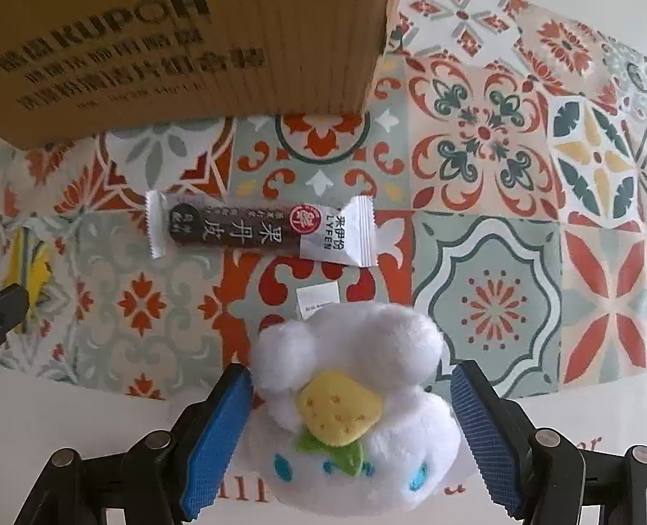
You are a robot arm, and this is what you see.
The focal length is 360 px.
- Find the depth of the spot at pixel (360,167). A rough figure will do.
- 7 inches.
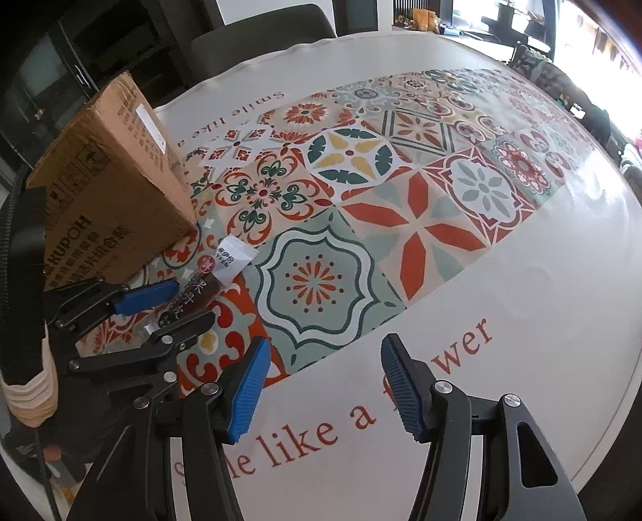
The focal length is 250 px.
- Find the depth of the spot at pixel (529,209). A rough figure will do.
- 7 inches.
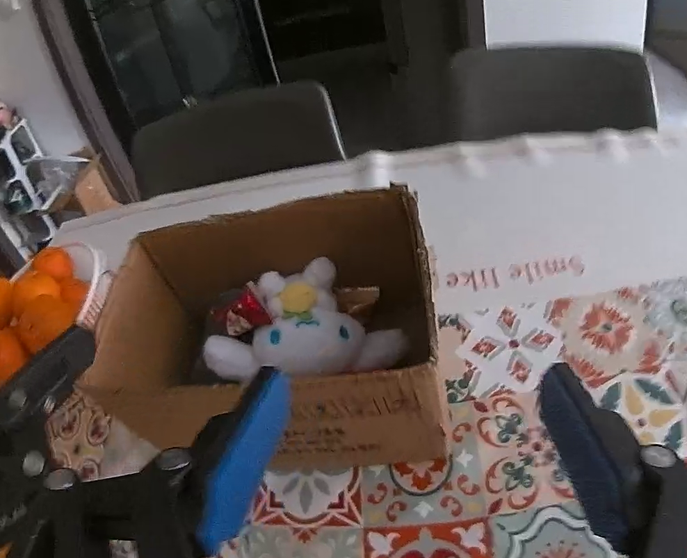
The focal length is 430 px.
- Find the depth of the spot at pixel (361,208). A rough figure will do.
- 12 inches.
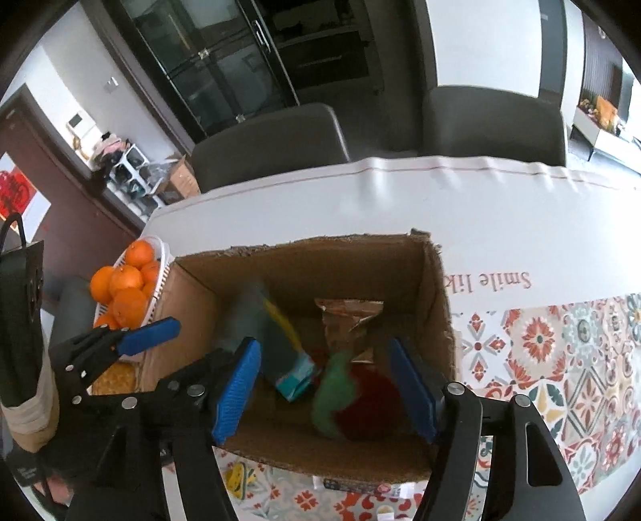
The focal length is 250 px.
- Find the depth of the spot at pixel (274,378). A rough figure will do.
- 9 inches.
